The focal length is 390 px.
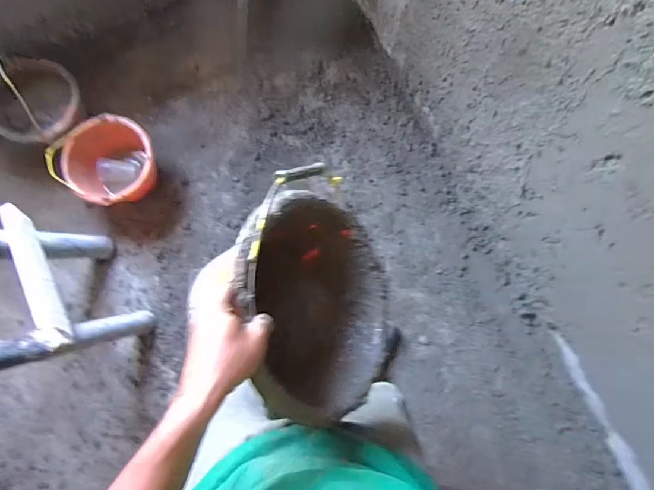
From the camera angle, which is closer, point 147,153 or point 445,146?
point 147,153

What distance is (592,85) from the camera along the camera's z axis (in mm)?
750

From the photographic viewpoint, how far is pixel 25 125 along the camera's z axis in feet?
4.07

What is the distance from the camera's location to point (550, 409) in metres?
1.31

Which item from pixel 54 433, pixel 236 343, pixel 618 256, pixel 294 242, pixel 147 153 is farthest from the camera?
pixel 54 433

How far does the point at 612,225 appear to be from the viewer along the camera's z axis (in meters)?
0.86

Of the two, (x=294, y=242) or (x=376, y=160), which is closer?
(x=294, y=242)

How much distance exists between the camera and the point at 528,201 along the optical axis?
106.9cm

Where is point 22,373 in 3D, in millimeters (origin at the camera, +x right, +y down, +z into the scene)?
(-1060, 448, 1260)

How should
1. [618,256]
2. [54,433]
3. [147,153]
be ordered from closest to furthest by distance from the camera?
[618,256]
[147,153]
[54,433]

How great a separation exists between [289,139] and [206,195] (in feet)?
1.17

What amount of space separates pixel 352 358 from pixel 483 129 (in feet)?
2.62

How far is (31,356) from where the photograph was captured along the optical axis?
840mm

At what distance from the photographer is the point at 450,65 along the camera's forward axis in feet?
3.55

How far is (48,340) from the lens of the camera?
0.86 meters

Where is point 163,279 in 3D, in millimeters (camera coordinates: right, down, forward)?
(-586, 124, 1337)

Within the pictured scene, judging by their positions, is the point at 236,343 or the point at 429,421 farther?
the point at 429,421

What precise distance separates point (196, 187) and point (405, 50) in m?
0.82

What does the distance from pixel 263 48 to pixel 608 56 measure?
102.2cm

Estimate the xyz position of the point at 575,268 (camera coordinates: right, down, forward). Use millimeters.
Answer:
(604, 57, 1017)

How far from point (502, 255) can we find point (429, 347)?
1.275ft

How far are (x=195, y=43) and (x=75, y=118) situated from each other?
48.9cm

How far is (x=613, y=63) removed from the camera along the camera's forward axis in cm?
69.6
